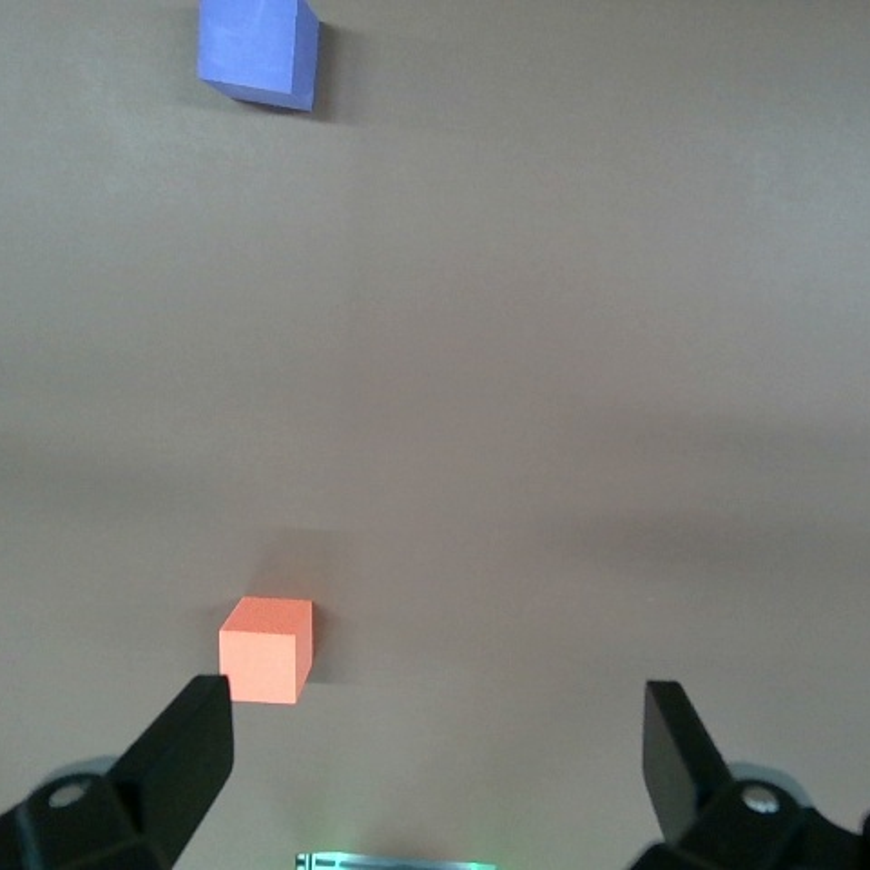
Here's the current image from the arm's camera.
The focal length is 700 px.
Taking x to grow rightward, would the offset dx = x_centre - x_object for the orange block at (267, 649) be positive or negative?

positive

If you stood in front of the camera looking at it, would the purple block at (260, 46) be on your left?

no

